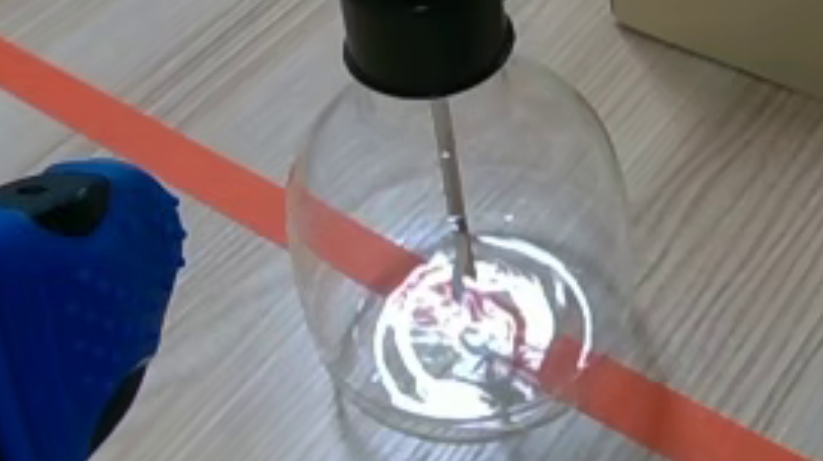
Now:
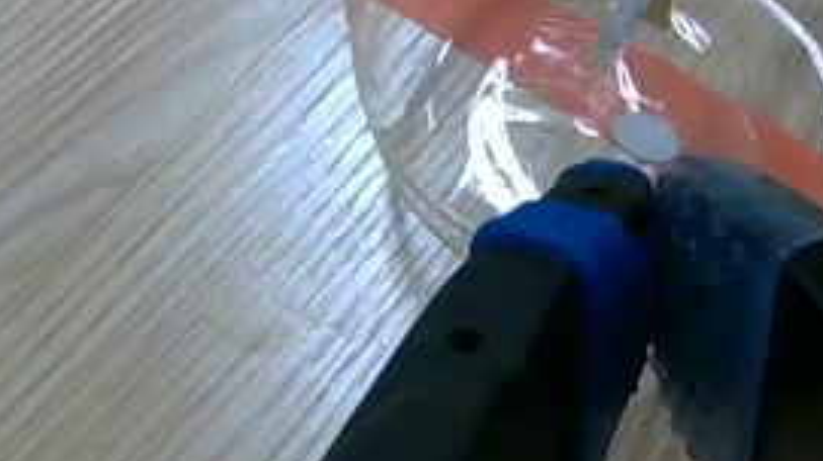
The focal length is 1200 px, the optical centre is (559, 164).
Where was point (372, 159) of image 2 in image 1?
[321, 363]
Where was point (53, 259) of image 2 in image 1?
[143, 428]
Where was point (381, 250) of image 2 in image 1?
[326, 414]
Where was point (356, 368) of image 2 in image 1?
out of view
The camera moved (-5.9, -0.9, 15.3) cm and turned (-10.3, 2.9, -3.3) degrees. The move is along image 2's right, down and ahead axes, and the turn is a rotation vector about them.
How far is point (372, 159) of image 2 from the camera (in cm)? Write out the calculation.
In image 1: (321, 363)
Lens distortion: small
Without the rotation = (321, 363) rotated by (10.3, -2.9, 3.3) degrees = (256, 131)
Parallax in x = 256 − 372 = -116 px
Pixels from centre = 256 − 559 = -303 px
Depth = (focal length × move right − pixels from centre × move ahead) ÷ parallax = (1200 × (-5.9) − (-303) × 15.3) ÷ (-116) = (-7080 − (-4635.9)) ÷ (-116) = -2444.1 ÷ (-116) = 21.1 cm
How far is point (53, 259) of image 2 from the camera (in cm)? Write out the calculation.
In image 1: (143, 428)
Lens distortion: small
Without the rotation = (143, 428) rotated by (10.3, -2.9, 3.3) degrees = (75, 185)
Parallax in y = 185 − 259 = -74 px
Pixels from centre = 185 − 164 = 21 px
Depth = (focal length × move down − pixels from centre × move ahead) ÷ parallax = (1200 × (-0.9) − 21 × 15.3) ÷ (-74) = (-1080 − 321.3) ÷ (-74) = -1401.3 ÷ (-74) = 18.9 cm
